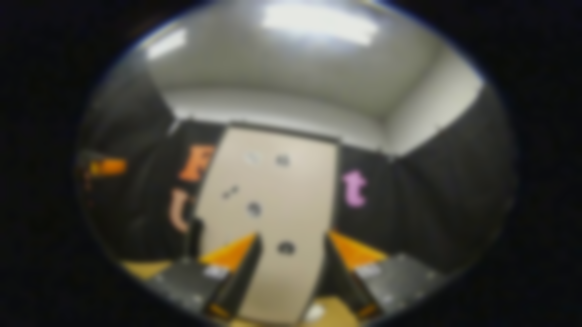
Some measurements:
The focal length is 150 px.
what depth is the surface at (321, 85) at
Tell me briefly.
It's 167.4 cm away.
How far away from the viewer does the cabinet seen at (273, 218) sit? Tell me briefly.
It's roughly 32.1 cm from the lens.
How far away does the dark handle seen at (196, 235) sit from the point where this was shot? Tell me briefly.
Its depth is about 28.6 cm.
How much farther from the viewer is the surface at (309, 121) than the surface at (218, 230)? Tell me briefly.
It's 146.4 cm farther away.
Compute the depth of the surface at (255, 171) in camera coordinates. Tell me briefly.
Looks like 37.8 cm.
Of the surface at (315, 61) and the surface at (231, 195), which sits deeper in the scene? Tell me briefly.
The surface at (315, 61) is the farther one.
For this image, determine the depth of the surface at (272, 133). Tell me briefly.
Looks like 43.9 cm.
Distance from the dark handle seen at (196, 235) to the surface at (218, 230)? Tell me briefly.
They're about 7.6 cm apart.
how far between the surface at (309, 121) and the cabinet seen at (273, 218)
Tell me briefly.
Approximately 166.7 cm.
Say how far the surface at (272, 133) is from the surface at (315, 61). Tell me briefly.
Roughly 161.8 cm.
